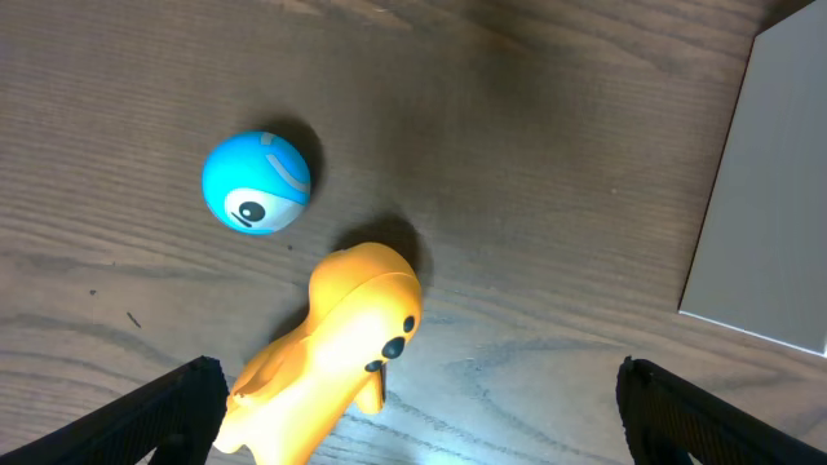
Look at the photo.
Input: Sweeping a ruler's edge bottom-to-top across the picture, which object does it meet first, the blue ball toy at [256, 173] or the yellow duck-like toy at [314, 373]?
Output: the yellow duck-like toy
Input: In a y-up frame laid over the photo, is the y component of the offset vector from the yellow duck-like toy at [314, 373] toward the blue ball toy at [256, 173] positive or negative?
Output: positive
